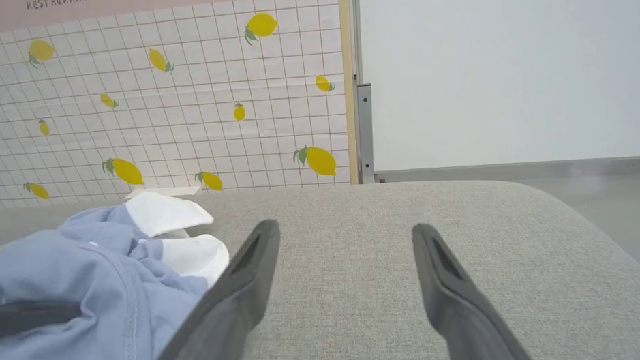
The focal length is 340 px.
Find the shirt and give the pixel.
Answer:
(69,352)

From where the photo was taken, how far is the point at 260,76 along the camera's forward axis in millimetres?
801

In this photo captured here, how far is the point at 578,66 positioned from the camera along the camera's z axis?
0.885m

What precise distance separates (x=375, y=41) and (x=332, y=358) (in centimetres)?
85.6

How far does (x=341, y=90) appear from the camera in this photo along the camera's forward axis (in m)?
0.796

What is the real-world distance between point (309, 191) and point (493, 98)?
75.8cm

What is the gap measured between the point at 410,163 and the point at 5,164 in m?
1.196

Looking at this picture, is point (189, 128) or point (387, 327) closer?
point (387, 327)

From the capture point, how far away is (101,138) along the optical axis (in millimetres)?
913

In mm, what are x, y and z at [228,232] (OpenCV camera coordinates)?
(-96, 55, 355)

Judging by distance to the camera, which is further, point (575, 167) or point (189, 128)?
point (575, 167)

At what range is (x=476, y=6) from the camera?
85.1 centimetres

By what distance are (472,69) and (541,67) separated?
184 mm

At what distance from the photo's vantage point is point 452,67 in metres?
0.918

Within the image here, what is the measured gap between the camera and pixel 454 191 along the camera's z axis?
1.356ft

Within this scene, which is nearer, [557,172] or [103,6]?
[103,6]

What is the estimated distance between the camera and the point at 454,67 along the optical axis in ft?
3.011

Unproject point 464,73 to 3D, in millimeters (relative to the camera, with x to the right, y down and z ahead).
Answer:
(396, -291, 923)
